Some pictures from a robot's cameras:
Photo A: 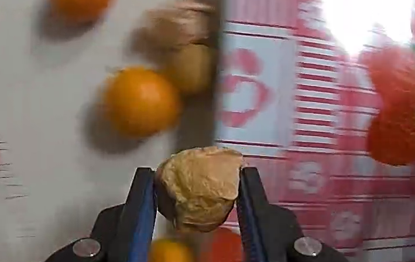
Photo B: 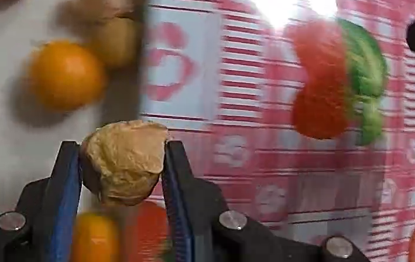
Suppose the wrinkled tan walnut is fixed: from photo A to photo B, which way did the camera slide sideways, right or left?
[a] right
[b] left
[a] right
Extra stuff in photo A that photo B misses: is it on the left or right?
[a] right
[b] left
[b] left
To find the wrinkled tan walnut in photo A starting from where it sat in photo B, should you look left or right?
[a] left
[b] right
[b] right
